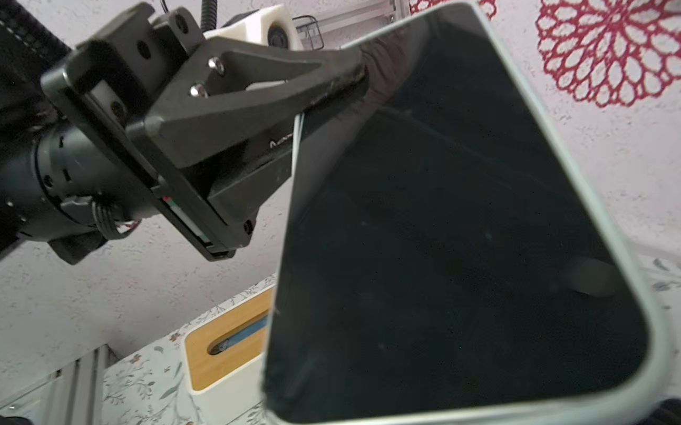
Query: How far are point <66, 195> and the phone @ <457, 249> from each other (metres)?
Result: 0.175 m
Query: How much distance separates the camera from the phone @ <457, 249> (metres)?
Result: 0.074 m
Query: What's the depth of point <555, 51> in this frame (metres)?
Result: 0.539 m
